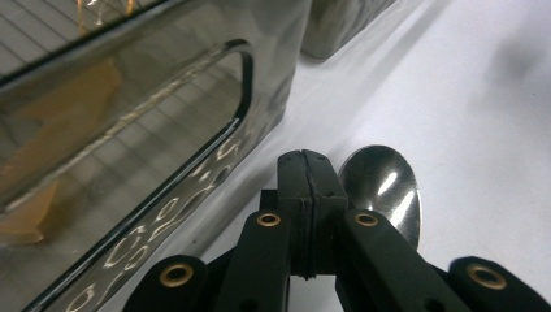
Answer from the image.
farther from camera (the polished metal bowl at (382,189) vs the point at (382,39)): point at (382,39)
the point at (196,235) camera depth (centimetres): 10.0
3D dist the point at (215,100) to the polished metal bowl at (382,189) (centimetres): 8.2
camera depth of the point at (138,247) (centimetres): 8.1
the point at (504,245) depth (centimetres): 11.2
closest to lens, the point at (215,100) or the point at (506,57): point at (215,100)
